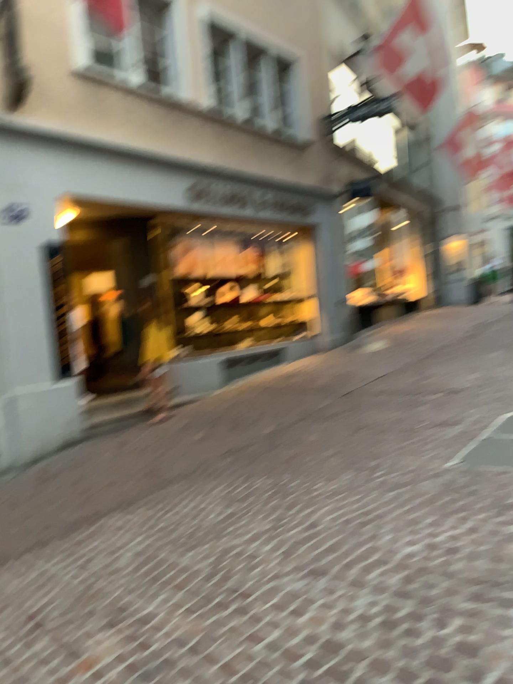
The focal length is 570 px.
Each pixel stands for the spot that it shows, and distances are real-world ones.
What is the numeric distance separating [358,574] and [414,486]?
43.1 inches

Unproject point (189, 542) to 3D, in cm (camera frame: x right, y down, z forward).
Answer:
(-41, 130, 357)

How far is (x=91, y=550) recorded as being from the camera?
3.79 meters

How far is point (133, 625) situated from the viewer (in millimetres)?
2703

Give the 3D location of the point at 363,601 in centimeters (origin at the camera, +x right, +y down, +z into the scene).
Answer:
(47, 116, 247)

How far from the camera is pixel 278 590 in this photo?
2.72 meters

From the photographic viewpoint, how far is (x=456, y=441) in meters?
4.39

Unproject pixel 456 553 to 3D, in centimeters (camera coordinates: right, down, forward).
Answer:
(96, 104, 270)

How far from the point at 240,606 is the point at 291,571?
0.34 metres

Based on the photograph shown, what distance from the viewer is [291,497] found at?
3959mm

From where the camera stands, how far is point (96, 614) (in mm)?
2889

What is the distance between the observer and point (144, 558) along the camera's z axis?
347 cm

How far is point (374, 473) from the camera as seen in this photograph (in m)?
4.05

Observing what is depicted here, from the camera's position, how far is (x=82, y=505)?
190 inches
